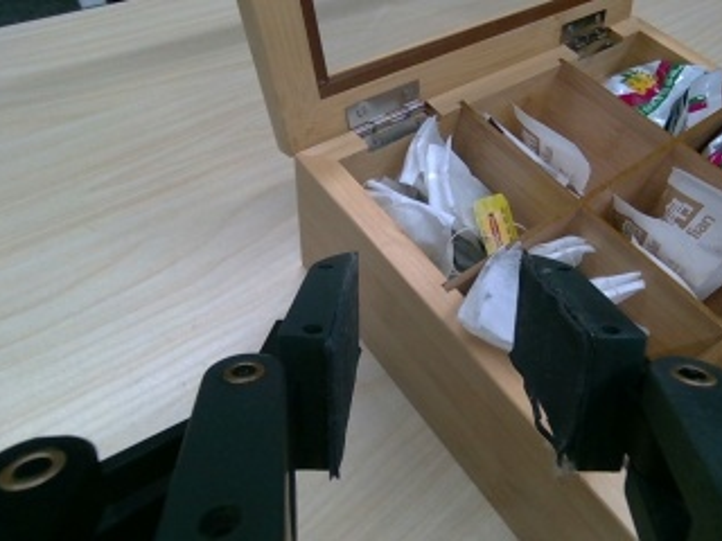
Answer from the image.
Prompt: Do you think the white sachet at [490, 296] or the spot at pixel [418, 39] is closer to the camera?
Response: white sachet at [490, 296]

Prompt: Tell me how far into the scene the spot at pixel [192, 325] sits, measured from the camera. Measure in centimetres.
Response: 23.3

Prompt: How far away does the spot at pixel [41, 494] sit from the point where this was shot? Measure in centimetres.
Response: 5.5

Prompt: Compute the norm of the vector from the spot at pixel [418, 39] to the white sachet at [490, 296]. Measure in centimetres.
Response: 12.7

